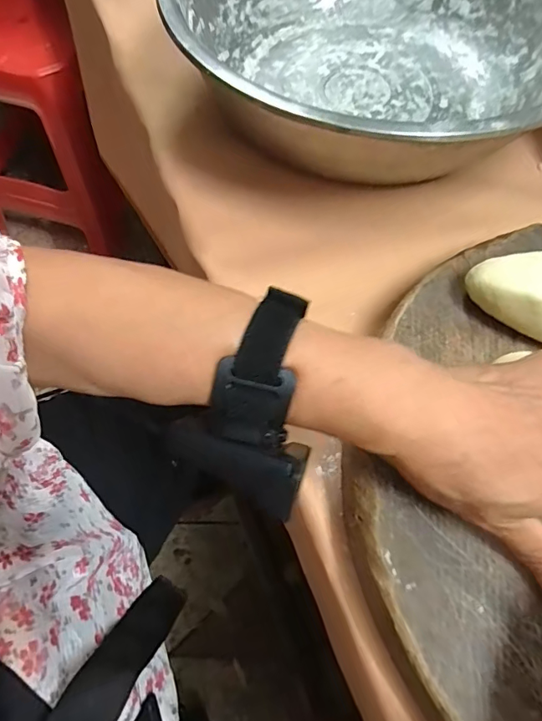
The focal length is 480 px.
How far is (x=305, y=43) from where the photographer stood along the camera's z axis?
479mm

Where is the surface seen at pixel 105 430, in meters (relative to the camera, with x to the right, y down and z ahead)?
(-0.165, 0.067, 0.452)

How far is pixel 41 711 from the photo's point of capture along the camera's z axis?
9.03 inches

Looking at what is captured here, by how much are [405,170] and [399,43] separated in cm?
22.4

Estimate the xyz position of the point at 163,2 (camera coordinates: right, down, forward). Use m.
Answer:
(-0.079, -0.254, 0.321)

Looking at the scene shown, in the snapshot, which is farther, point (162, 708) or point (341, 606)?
point (162, 708)

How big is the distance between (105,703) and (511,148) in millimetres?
483

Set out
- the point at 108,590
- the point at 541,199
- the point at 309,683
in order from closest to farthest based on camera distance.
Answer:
the point at 108,590, the point at 541,199, the point at 309,683

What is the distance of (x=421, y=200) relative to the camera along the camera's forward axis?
1.295ft

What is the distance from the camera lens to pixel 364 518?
0.267 meters

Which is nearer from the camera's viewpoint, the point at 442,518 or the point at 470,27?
the point at 442,518

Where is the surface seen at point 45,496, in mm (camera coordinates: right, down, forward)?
(-170, 100, 339)

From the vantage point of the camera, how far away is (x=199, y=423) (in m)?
0.240

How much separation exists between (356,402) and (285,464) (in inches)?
2.04

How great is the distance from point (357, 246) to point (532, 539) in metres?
0.222

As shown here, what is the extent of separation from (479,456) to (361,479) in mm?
69

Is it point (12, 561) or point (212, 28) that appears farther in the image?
point (212, 28)

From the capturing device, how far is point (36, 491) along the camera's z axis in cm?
34.4

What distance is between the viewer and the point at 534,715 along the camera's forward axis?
24.0cm

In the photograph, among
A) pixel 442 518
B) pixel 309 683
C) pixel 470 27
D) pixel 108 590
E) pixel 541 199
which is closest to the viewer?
pixel 442 518

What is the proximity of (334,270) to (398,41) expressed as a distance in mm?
288

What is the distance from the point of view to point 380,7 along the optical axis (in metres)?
0.497

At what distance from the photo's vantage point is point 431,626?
0.246 metres
